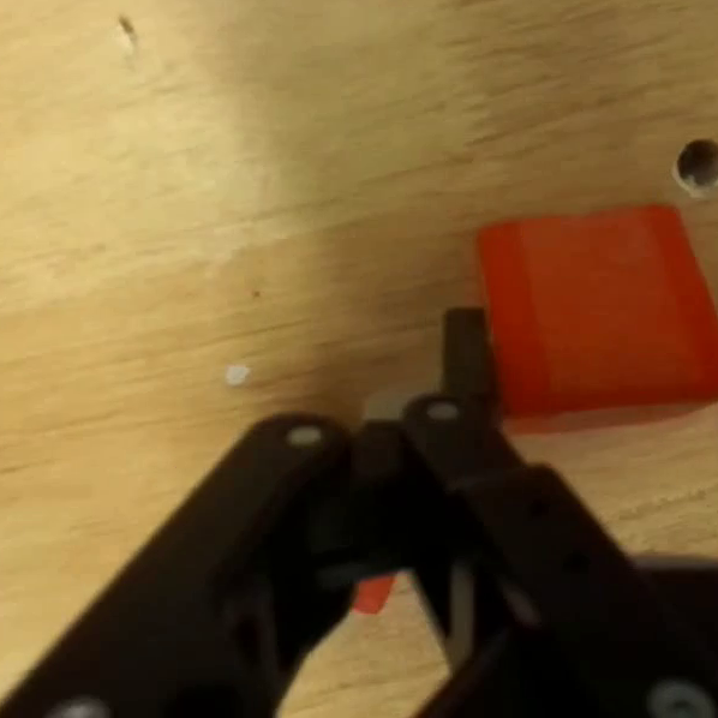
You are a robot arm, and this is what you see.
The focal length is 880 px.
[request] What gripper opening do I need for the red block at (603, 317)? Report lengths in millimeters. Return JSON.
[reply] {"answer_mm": 39}
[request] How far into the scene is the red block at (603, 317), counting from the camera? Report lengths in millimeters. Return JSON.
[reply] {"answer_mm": 153}
